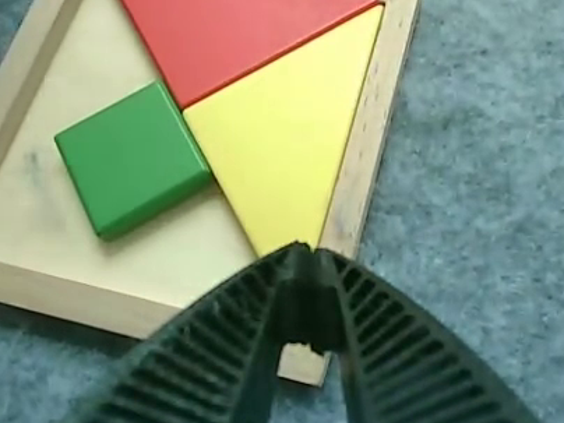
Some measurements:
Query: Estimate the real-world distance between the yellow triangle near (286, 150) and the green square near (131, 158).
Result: About 4.3 centimetres.
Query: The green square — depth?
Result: About 17.5 centimetres.
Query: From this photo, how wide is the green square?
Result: About 3.4 centimetres.
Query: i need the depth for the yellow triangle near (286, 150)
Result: About 17.4 centimetres.
